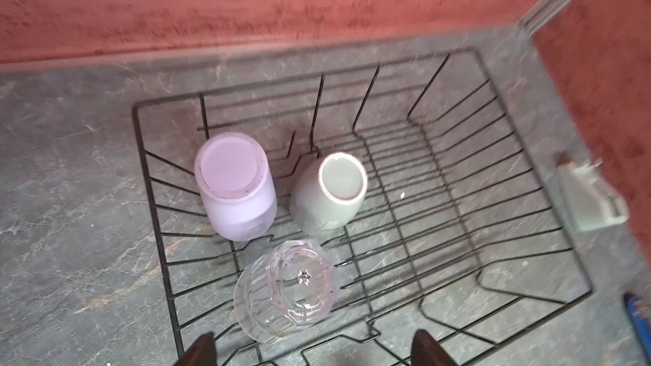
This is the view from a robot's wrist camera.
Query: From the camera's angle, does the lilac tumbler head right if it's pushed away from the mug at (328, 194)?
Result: no
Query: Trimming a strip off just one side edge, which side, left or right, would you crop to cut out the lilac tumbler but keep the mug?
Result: left
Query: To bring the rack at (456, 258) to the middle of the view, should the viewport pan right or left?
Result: right
